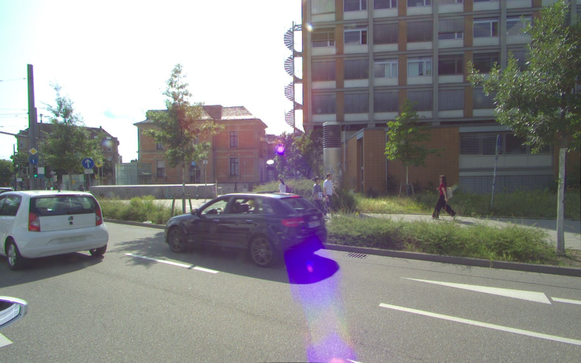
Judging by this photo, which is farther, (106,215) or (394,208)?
(394,208)

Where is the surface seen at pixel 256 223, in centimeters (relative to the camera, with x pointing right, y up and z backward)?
(-69, -69, -592)

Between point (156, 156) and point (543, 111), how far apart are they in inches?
1988

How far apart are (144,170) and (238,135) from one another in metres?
14.4

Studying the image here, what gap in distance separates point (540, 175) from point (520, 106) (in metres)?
18.7

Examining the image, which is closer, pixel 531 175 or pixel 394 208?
pixel 394 208

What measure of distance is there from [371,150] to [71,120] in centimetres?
1959

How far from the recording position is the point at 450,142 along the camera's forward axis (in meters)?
20.4

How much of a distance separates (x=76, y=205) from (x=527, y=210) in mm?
14815

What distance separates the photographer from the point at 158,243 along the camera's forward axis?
823 cm

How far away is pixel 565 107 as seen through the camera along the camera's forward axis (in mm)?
5839

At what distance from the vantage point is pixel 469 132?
2016 centimetres

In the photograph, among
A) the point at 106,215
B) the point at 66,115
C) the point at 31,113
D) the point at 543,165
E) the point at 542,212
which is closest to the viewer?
the point at 106,215

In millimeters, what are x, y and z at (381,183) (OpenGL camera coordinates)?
(6450, 240, -21190)

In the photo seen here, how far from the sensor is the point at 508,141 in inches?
893

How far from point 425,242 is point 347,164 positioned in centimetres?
2179

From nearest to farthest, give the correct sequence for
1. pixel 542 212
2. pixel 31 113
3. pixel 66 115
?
pixel 542 212, pixel 66 115, pixel 31 113

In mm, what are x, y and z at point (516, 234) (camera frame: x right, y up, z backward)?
(4787, -970, -6291)

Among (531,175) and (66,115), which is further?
(531,175)

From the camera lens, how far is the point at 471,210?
11886mm

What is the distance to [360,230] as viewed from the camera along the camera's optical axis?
302 inches

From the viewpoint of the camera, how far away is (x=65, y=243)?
19.1ft

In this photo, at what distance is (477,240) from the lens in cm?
628
